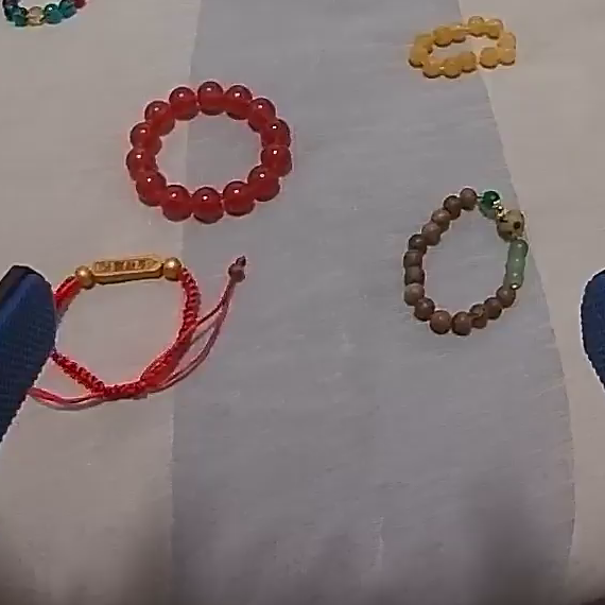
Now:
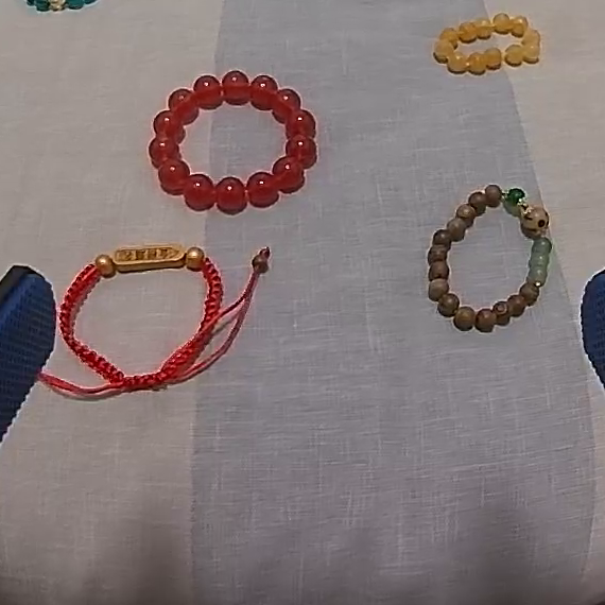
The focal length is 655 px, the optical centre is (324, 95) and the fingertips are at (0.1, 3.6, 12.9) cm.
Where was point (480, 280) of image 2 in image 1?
[456, 284]
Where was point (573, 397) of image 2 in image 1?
[550, 400]
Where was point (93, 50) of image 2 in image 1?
[71, 64]
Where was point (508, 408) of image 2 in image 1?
[485, 412]
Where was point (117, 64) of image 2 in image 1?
[94, 77]
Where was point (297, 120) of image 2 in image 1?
[272, 128]
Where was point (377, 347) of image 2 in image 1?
[352, 354]
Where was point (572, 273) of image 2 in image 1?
[549, 275]
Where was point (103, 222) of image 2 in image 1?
[82, 234]
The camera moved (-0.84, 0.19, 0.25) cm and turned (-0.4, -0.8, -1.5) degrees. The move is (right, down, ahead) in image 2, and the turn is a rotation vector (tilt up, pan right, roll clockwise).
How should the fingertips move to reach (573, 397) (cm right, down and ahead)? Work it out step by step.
Same point in image 1: (550, 400)
Lens distortion: too large to triangulate
Depth ≈ 21.8 cm
Right of the camera ≈ 9.5 cm
Down from the camera ≈ 11.5 cm
From the fingertips = (right, down, depth) − fingertips = (9.5, 11.5, 21.8) − (0.1, 3.6, 12.9) = (9.4, 7.9, 8.9) cm
Would the fingertips close on that exact spot? no
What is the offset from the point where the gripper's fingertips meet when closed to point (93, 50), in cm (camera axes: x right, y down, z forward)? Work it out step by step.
Same point in image 1: (71, 64)
Lens distortion: too large to triangulate
Depth ≈ 32.9 cm
Right of the camera ≈ -12.1 cm
Down from the camera ≈ -2.4 cm
From the fingertips = (right, down, depth) − fingertips = (-12.1, -2.4, 32.9) − (0.1, 3.6, 12.9) = (-12.2, -6.0, 20.0) cm
Would the fingertips close on that exact spot? no
